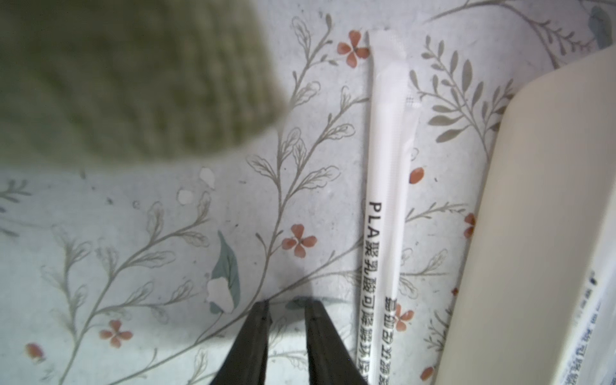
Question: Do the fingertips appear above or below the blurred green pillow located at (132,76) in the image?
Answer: below

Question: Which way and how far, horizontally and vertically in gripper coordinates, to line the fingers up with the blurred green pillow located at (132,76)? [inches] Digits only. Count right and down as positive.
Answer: -2.1, -3.4

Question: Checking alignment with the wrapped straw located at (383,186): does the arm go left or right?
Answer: right

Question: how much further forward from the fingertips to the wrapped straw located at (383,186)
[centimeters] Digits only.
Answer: 1.8

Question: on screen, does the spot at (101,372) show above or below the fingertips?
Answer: below

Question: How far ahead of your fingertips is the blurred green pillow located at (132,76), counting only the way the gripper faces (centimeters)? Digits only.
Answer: 1.9

